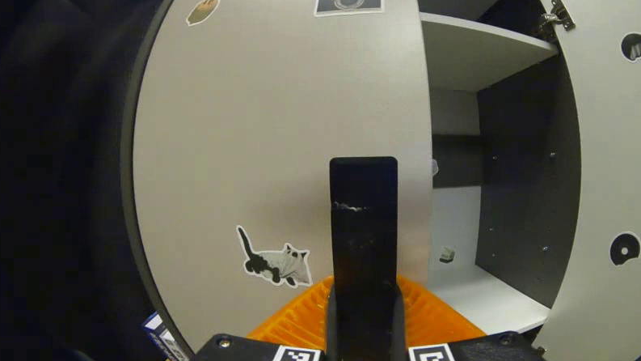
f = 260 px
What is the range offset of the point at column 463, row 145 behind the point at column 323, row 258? 28.4 cm.
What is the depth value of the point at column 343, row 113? 16.3 cm.
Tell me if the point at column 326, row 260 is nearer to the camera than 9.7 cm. No.
